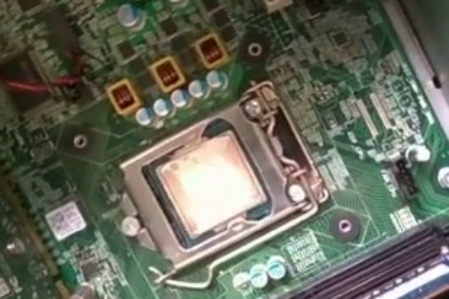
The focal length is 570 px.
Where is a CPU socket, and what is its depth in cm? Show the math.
Position in the image: (232, 180)
Opposite edges: (141, 228), (302, 141)
Apparent span = √((302 − 141)² + (228 − 141)²) = 183 px
True span ≈ 6.9 cm
Distance from the camera = focal length × true span ÷ apparent span = 570 × 6.9 ÷ 183 = 21.5 cm
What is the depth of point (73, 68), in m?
0.216
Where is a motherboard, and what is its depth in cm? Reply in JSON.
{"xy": [148, 161], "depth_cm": 21.5}
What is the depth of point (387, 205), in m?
0.220
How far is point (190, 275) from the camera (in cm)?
22.2
